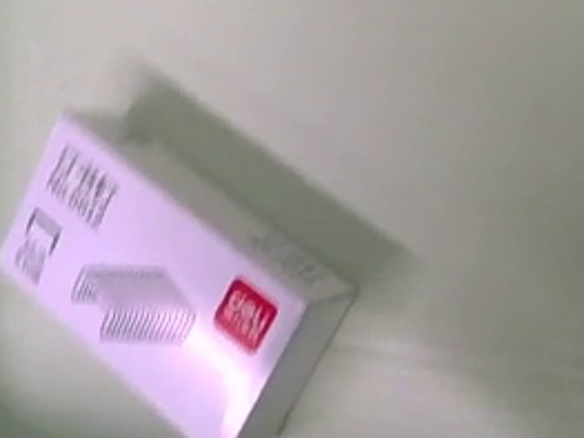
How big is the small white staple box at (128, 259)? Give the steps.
Physical span ≈ 5.5 cm
Endpoints: (29, 186), (301, 387)
Span in the image = sqrt((301 - 29)^2 + (387 - 186)^2) = 338 px
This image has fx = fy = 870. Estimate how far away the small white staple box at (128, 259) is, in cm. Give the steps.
Distance from the camera = focal length * physical span / span in the image = 870 * 5.5 / 338 = 14.2 cm
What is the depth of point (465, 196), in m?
0.129
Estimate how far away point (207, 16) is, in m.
0.149
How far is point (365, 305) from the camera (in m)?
0.136
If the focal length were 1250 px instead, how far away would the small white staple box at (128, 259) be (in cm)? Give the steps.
Distance from the camera = focal length * physical span / span in the image = 1250 * 5.5 / 338 = 20.3 cm
